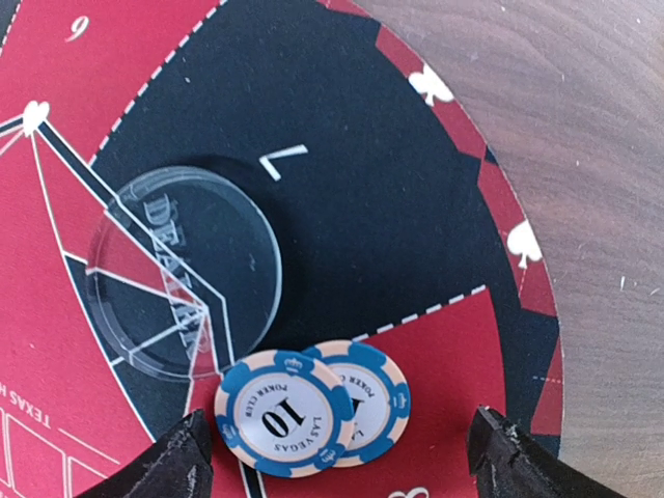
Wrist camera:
To be level with the blue-white chip located at (375, 381), the gripper must still advance 0.8 centimeters.
To line the gripper up with the blue-white chip located at (375, 381), it should move 0.9 centimeters to the right and 1.5 centimeters up.
